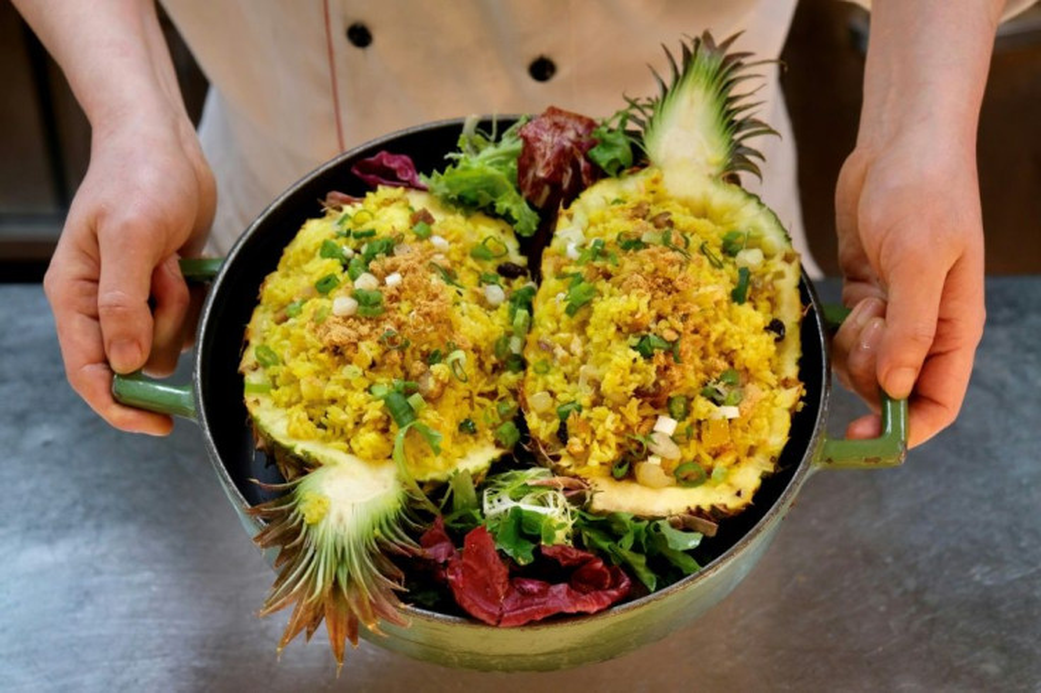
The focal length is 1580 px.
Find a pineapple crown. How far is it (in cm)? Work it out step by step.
Location: (702, 111)
Endpoints: (699, 169), (707, 31)
Size in pixels = √((707 − 699)² + (169 − 31)²) = 138 px
True size ≈ 7.0 cm
Depth = focal length × true size / size in pixels = 1580 × 7.0 / 138 = 80.1 cm
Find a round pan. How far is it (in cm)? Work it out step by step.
Location: (447, 628)
Endpoints: (198, 334), (764, 549)
Size in pixels = √((764 − 198)² + (549 − 334)²) = 605 px
True size ≈ 27.9 cm
Depth = focal length × true size / size in pixels = 1580 × 27.9 / 605 = 72.9 cm
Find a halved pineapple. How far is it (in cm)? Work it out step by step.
Location: (668, 314)
Endpoints: (647, 514), (706, 34)
Size in pixels = √((706 − 647)² + (514 − 34)²) = 484 px
True size ≈ 22.6 cm
Depth = focal length × true size / size in pixels = 1580 × 22.6 / 484 = 73.8 cm
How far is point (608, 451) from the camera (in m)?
0.72
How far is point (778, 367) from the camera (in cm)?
75.1
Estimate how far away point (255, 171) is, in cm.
102.1
